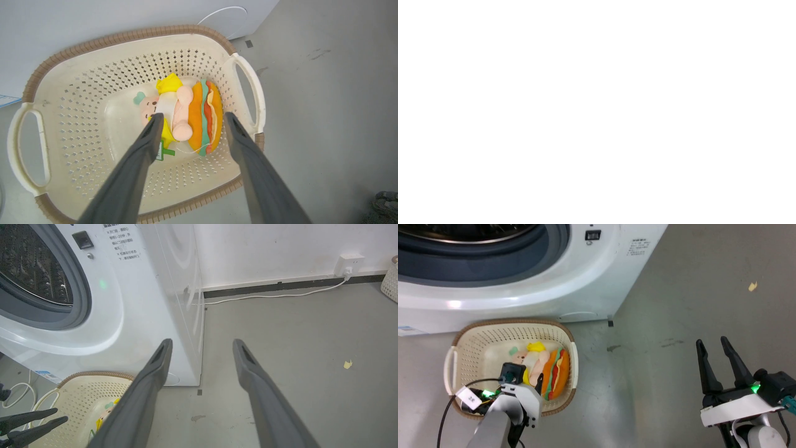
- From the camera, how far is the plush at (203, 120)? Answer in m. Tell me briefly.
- Looks like 0.263 meters.
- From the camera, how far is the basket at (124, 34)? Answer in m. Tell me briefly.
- Looks like 0.215 meters.
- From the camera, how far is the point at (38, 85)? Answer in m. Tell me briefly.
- Looks like 0.198 meters.
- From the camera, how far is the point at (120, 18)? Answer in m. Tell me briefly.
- Looks like 0.192 meters.
